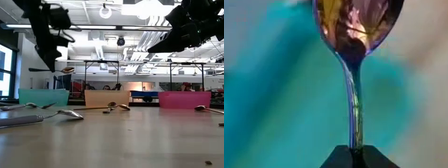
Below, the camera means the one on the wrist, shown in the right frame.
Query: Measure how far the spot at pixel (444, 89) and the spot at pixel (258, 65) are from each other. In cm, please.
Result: They're about 14.3 cm apart.
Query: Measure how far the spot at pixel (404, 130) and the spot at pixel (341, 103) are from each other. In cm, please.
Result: They're about 5.6 cm apart.
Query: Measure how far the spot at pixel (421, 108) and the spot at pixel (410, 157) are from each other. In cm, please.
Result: They're about 3.8 cm apart.
